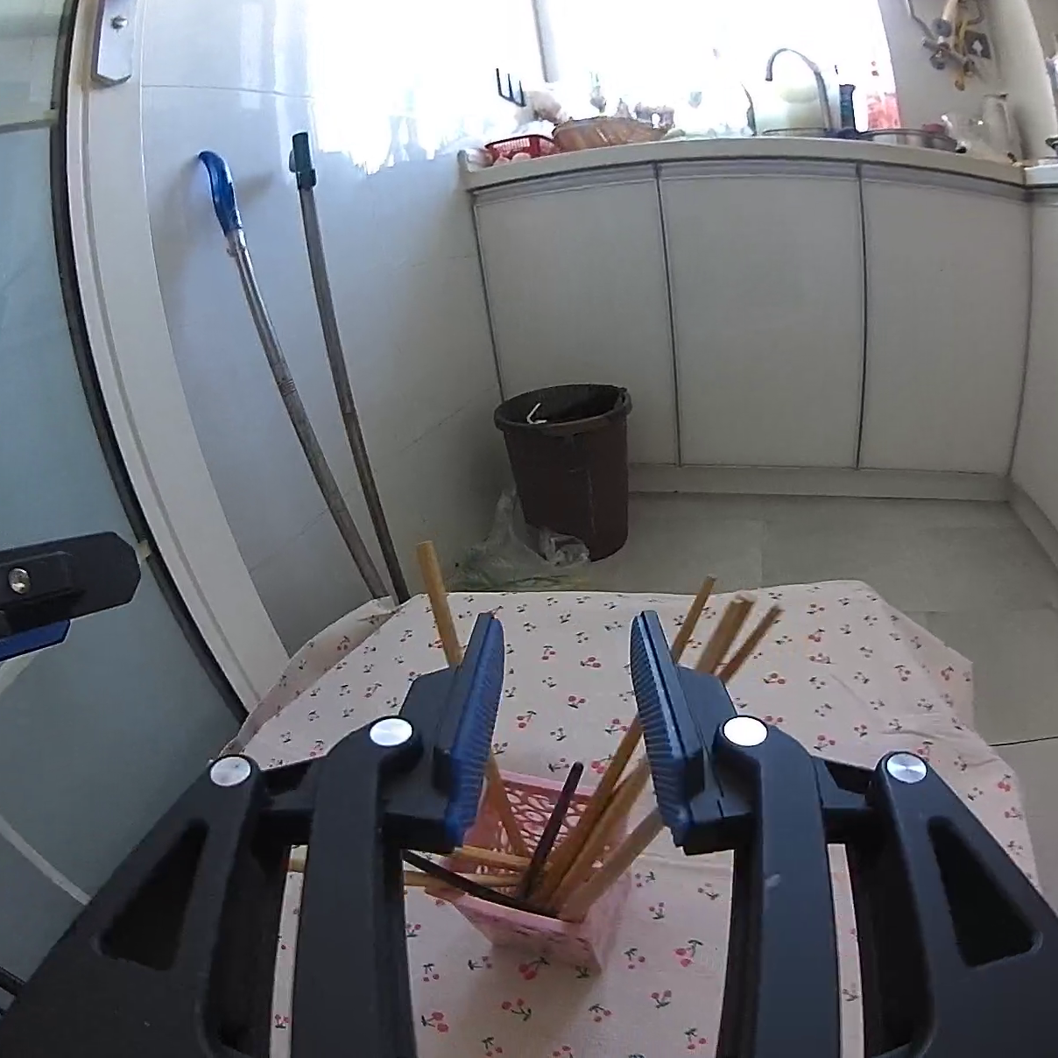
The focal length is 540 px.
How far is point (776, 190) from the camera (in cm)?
86.0
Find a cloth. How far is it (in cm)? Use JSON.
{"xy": [845, 672], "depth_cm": 37.8}
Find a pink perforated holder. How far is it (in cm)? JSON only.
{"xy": [582, 945], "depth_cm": 18.5}
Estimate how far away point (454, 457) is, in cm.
104.7
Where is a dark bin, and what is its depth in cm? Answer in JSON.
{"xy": [567, 435], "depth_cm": 91.7}
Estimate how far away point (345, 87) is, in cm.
61.9
